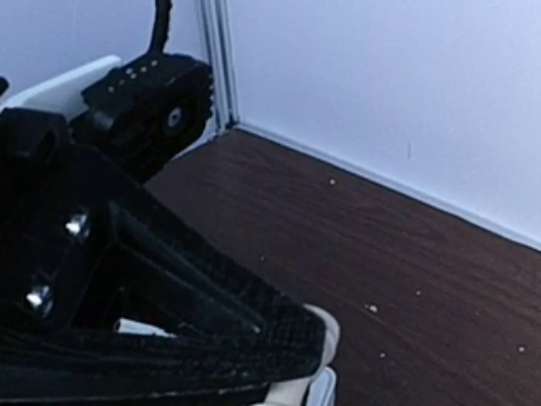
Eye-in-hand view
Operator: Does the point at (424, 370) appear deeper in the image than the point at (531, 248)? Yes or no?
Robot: no
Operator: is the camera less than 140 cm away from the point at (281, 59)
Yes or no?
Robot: yes
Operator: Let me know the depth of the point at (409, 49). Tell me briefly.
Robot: Maybe 59.8 cm.
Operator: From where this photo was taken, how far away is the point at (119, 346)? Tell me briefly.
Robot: Maybe 11.5 cm.
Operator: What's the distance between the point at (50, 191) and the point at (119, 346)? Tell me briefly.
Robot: Best guess: 4.3 cm.
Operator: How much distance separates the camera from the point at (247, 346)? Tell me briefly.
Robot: 12.3 cm from the camera.
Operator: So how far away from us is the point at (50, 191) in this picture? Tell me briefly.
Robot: Around 13.1 cm.
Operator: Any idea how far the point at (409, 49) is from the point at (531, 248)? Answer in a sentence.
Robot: I'd say 24.9 cm.
